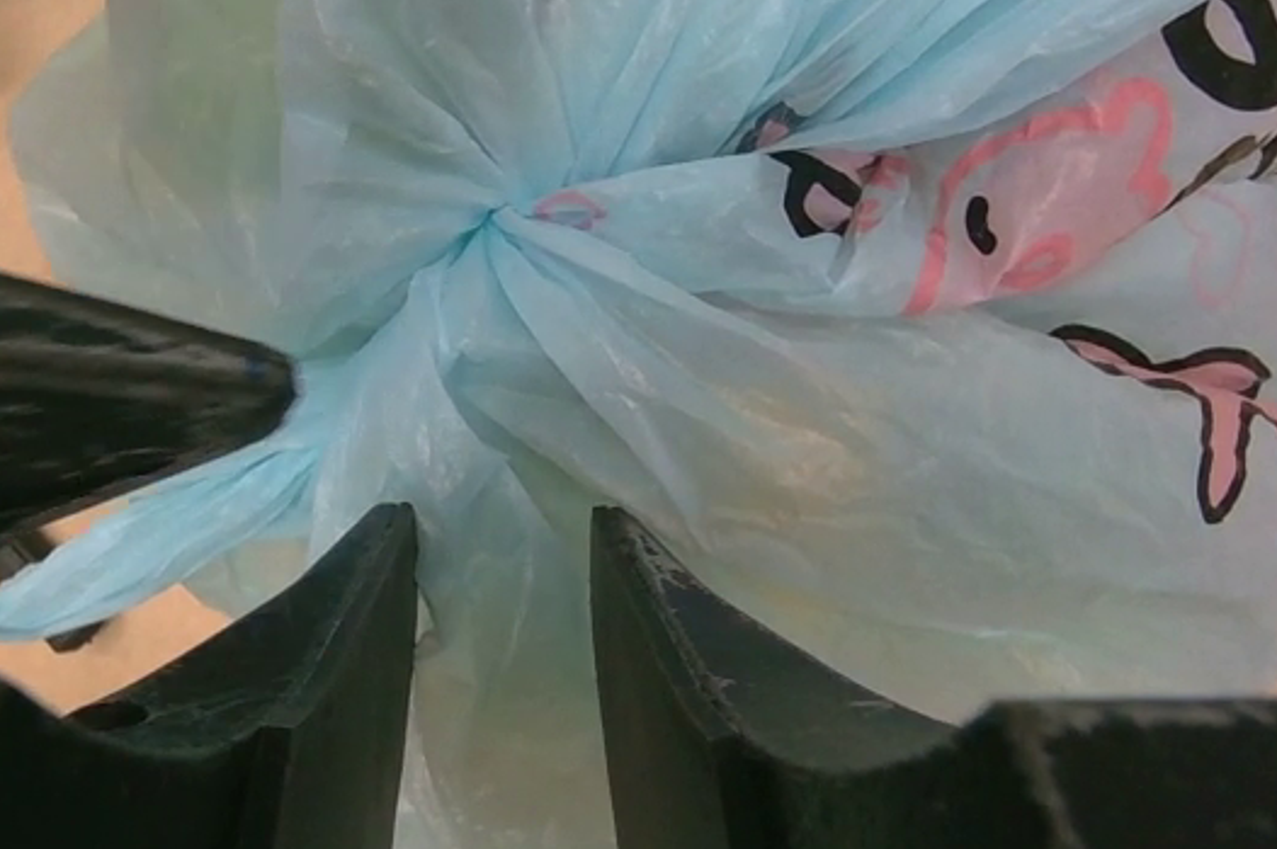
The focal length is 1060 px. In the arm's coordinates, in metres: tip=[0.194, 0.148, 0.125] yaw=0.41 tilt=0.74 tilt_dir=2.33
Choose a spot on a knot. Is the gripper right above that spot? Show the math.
Knot: pixel (513, 219)
Spot straight below the gripper: (504, 540)
Gap right in the picture ≈ 0.001 m
Gap up in the picture ≈ 0.045 m
Picture right, in the arm's axes = (cos(yaw), sin(yaw)) = (cos(0.41), sin(0.41)) = (0.917, 0.399)
Picture up, in the arm's axes = (-sin(yaw), cos(yaw)) = (-0.399, 0.917)
Move = gap right * picture right + gap up * picture up = 0.001 * (0.917, 0.399) + 0.045 * (-0.399, 0.917) = (-0.017, 0.042) m
Goal = tip + move = (0.194, 0.148) + (-0.017, 0.042) = (0.177, 0.190) m
Distance to move = sqrt((-0.017)^2 + 0.042^2) = 0.045 m
Lined up (within 0.02 m)? 0.045 >= 0.02, so no
